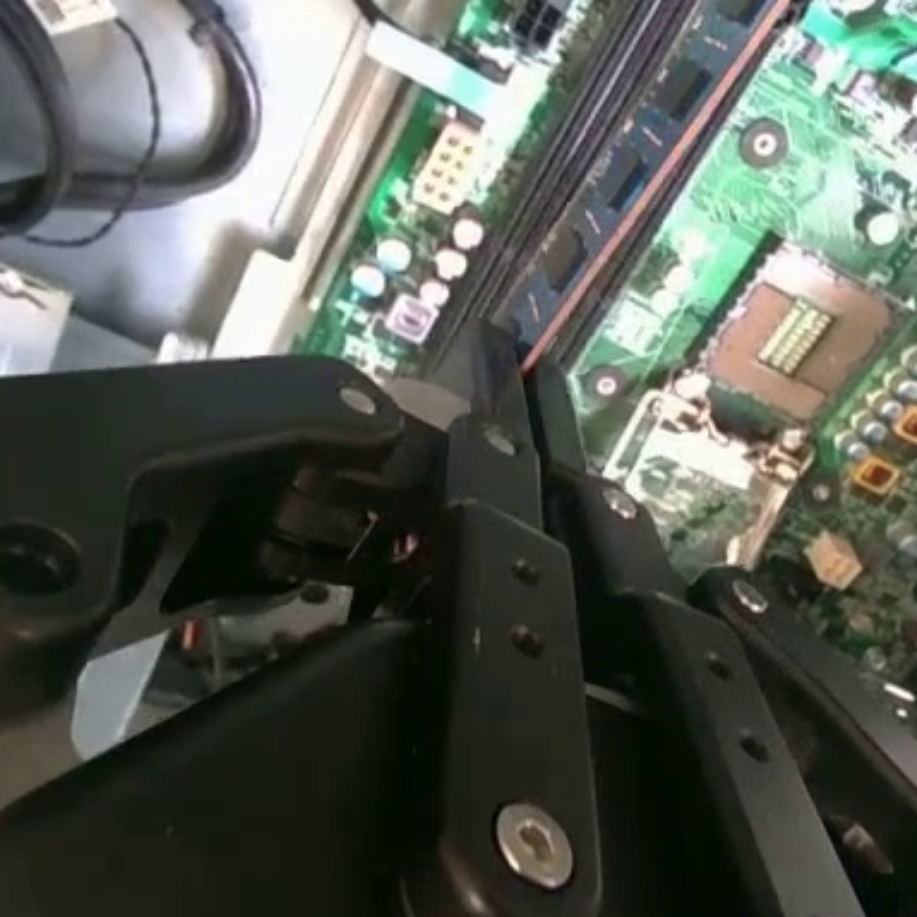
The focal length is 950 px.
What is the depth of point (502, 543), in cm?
9.5
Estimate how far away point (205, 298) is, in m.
0.27
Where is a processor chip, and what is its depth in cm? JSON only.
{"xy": [802, 327], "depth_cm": 25.6}
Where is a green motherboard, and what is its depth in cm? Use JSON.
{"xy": [884, 366], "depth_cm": 26.2}
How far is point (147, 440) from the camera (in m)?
0.09
